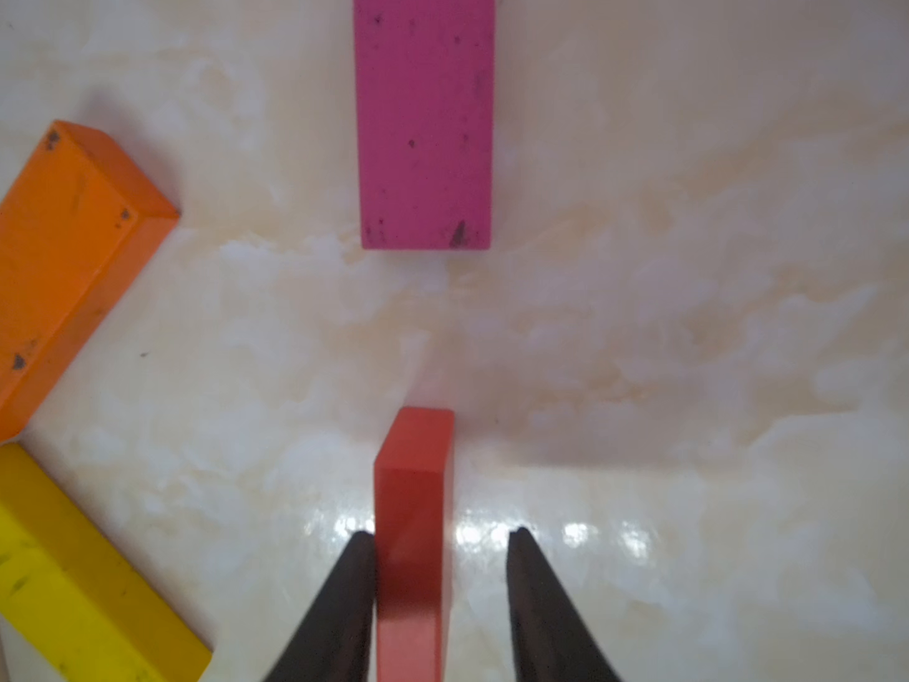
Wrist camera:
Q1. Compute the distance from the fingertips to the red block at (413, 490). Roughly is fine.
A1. roughly 2 cm

